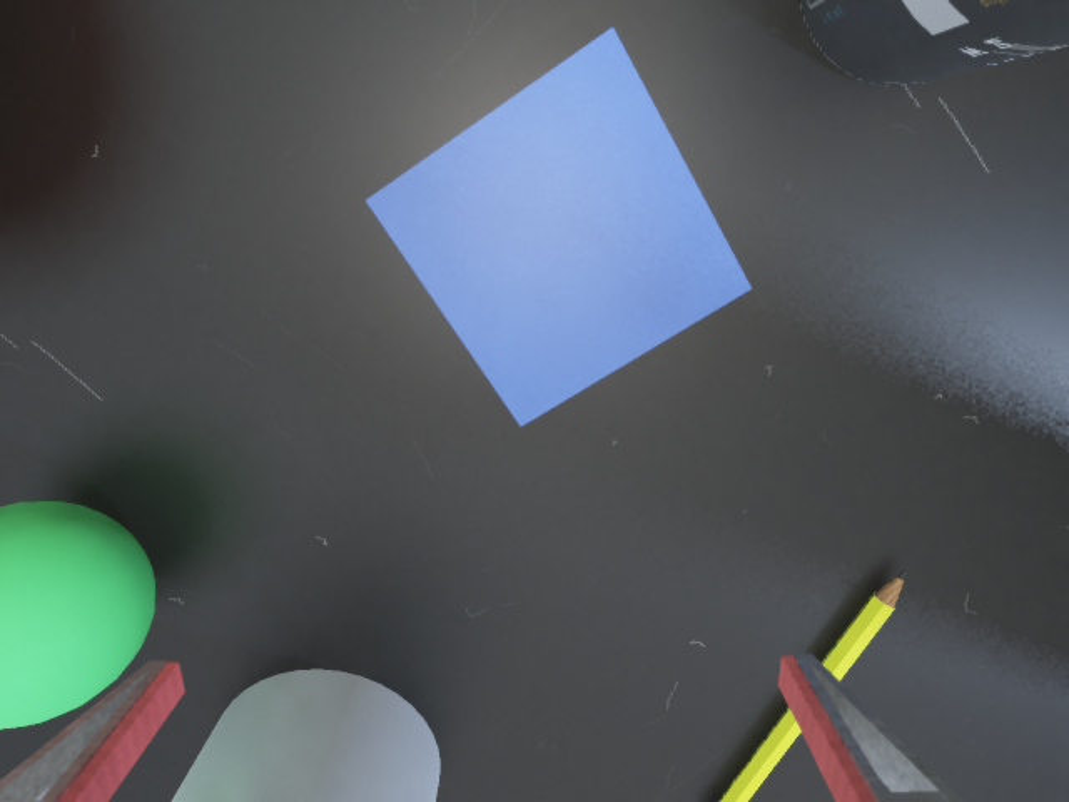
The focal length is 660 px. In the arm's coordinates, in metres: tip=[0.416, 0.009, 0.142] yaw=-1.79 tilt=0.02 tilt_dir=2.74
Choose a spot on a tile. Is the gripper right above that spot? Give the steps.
Tile: at (562, 233)
Where the gripper would land: (503, 471)
Gap right in the image ≈ 0.017 m
Gap up in the image ≈ 0.068 m
Image right, in the arm's axes = (cos(yaw), sin(yaw)) = (cos(-1.79), sin(-1.79)) = (-0.217, -0.976)
Image up, in the arm's axes = (-sin(yaw), cos(yaw)) = (0.976, -0.217)
Move = gap right · image right + gap up · image up = 0.017 · (-0.217, -0.976) + 0.068 · (0.976, -0.217) = (0.063, -0.031) m
Goal = tip + move = (0.416, 0.009) + (0.063, -0.031) = (0.479, -0.022) m
Length of the move = √(0.063² + (-0.031)²) = 0.070 m
Lined up (within 0.02 m)? 0.070 ≥ 0.02, so no
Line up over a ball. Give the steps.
Ball: at (67, 607)
Where the gripper would land: (503, 471)
Gap right in the image ≈ -0.103 m
Gap up in the image ≈ -0.016 m
Image right, in the arm's axes = (cos(yaw), sin(yaw)) = (cos(-1.79), sin(-1.79)) = (-0.217, -0.976)
Image up, in the arm's axes = (-sin(yaw), cos(yaw)) = (0.976, -0.217)
Move = gap right · image right + gap up · image up = -0.103 · (-0.217, -0.976) + (-0.016) · (0.976, -0.217) = (0.007, 0.104) m
Goal = tip + move = (0.416, 0.009) + (0.007, 0.104) = (0.423, 0.113) m
Length of the move = √(0.007² + 0.104²) = 0.104 m
Already lined up (within 0.02 m)? 0.104 ≥ 0.02, so no
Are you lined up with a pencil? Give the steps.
Pencil: at (839, 665)
Where the gripper would land: (503, 471)
Gap right in the image ≈ 0.104 m
Gap up in the image ≈ -0.065 m
Image right, in the arm's axes = (cos(yaw), sin(yaw)) = (cos(-1.79), sin(-1.79)) = (-0.217, -0.976)
Image up, in the arm's axes = (-sin(yaw), cos(yaw)) = (0.976, -0.217)
Move = gap right · image right + gap up · image up = 0.104 · (-0.217, -0.976) + (-0.065) · (0.976, -0.217) = (-0.086, -0.087) m
Goal = tip + move = (0.416, 0.009) + (-0.086, -0.087) = (0.330, -0.078) m
Length of the move = √((-0.086)² + (-0.087)²) = 0.122 m
Lined up (within 0.02 m)? 0.122 ≥ 0.02, so no
